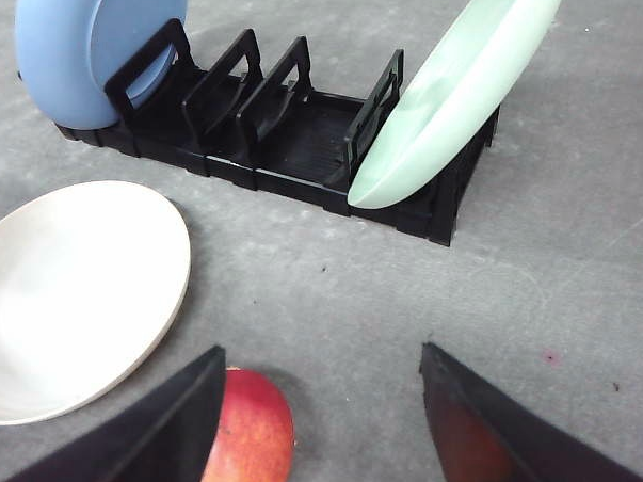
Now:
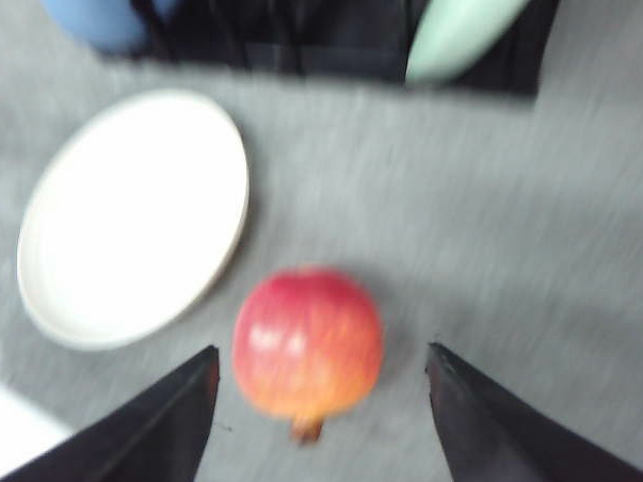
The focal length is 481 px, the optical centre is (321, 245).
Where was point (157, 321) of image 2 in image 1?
[66, 403]
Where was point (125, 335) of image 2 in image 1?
[29, 414]
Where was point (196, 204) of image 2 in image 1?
[131, 286]
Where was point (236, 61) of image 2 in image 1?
[195, 160]
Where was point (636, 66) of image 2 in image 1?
[532, 229]
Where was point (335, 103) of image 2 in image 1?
[280, 214]
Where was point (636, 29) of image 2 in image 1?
[535, 198]
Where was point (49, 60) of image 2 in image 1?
[8, 120]
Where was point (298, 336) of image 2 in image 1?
hidden
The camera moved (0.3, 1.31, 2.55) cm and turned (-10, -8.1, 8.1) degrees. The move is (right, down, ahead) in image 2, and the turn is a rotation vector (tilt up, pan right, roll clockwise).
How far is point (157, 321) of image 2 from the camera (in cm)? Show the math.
Same point in image 1: (66, 403)
Lens distortion: small
With the camera's turn undone = (66, 403) rotated by (10, 8.1, -8.1) degrees = (173, 334)
Shift in x = 173 − 157 = 16 px
Pixels from centre = 173 − 321 = -148 px
Depth = (focal length × move right − pixels from centre × move ahead) ÷ shift = (481 × 0.3 − (-148) × 2.55) ÷ 16 = (144.3 − (-377.4)) ÷ 16 = 521.7 ÷ 16 = 32.6 cm
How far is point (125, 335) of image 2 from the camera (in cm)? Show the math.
Same point in image 1: (29, 414)
Lens distortion: small
With the camera's turn undone = (29, 414) rotated by (10, 8.1, -8.1) degrees = (144, 347)
Shift in x = 144 − 125 = 19 px
Pixels from centre = 144 − 321 = -177 px
Depth = (focal length × move right − pixels from centre × move ahead) ÷ shift = (481 × 0.3 − (-177) × 2.55) ÷ 19 = (144.3 − (-451.35)) ÷ 19 = 595.65 ÷ 19 = 31.3 cm
